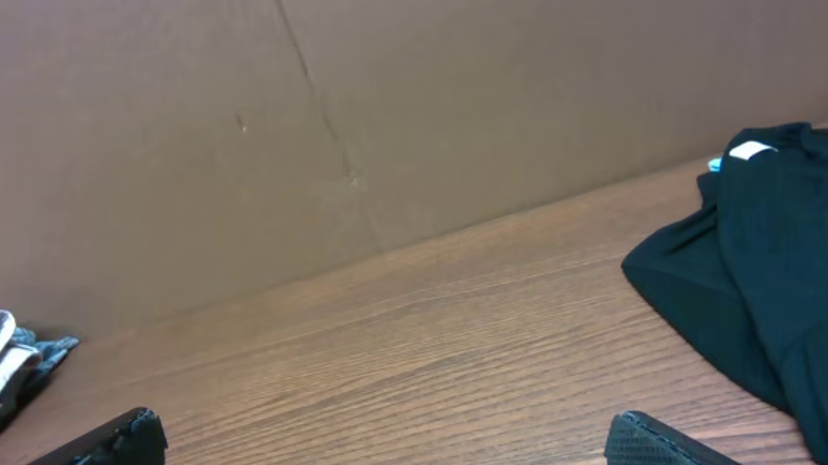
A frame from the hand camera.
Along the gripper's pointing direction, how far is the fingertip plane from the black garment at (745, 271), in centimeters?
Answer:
23.0 cm forward.
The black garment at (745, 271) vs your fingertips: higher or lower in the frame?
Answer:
The black garment at (745, 271) is higher in the frame.
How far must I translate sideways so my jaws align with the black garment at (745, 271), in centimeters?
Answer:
Close to 25.4 cm right.
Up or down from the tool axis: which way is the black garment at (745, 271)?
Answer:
It's down in the gripper's frame.
